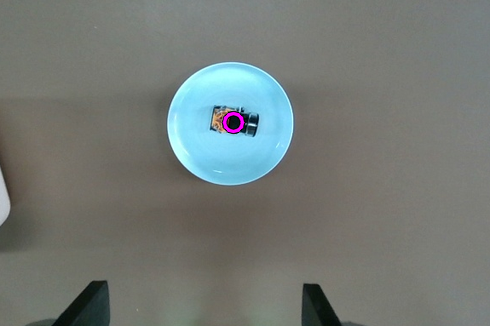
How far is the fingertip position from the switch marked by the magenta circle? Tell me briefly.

33.5 cm from the fingertips.

